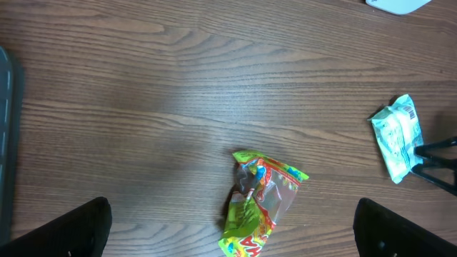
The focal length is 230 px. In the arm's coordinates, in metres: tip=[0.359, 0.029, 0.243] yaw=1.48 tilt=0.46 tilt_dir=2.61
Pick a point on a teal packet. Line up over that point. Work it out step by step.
Teal packet: at (395, 121)
Spot straight below the gripper: (192, 144)
Gap right in the picture ~ 0.333 m
Gap up in the picture ~ 0.039 m
Picture right, in the arm's axes = (cos(yaw), sin(yaw)) = (cos(1.48), sin(1.48)) = (0.091, 0.996)
Picture up, in the arm's axes = (-sin(yaw), cos(yaw)) = (-0.996, 0.091)
Move = gap right * picture right + gap up * picture up = 0.333 * (0.091, 0.996) + 0.039 * (-0.996, 0.091) = (-0.009, 0.335) m
Goal = tip + move = (0.359, 0.029) + (-0.009, 0.335) = (0.350, 0.364) m
Distance to move = sqrt((-0.009)**2 + 0.335**2) = 0.335 m
Lined up before moving (within 0.02 m)? 0.335 >= 0.02, so no
